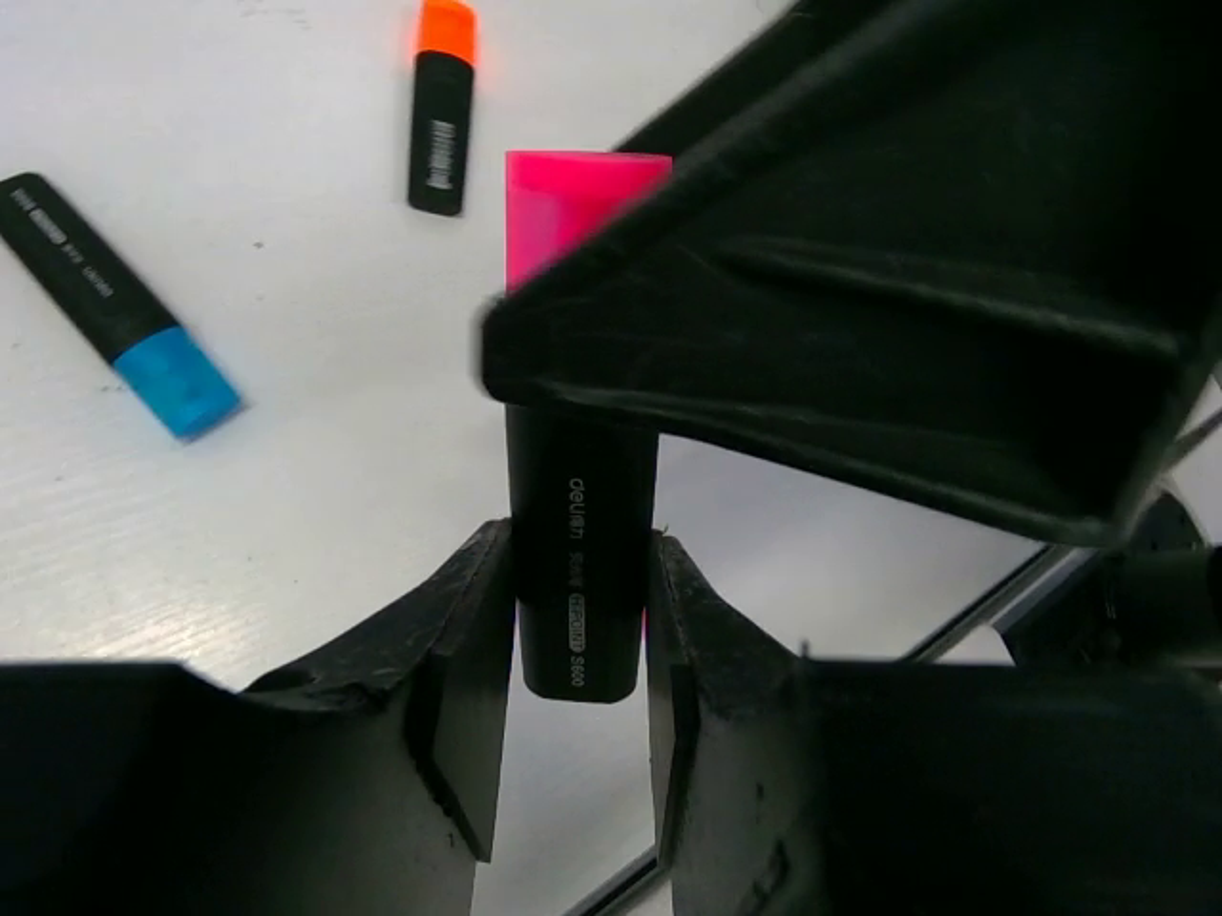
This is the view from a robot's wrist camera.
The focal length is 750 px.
### Determine whether the blue cap located at (167, 371) is narrower than 56mm. Write 1 for yes and 0 for no.
1

### What does the blue cap located at (167, 371) measure lengthwise?
The true length of the blue cap located at (167, 371), not its pixel size, is 36mm.

### What is the distance between the camera and the orange-capped highlighter located at (443, 90)?
The orange-capped highlighter located at (443, 90) appears at a camera distance of 327mm.

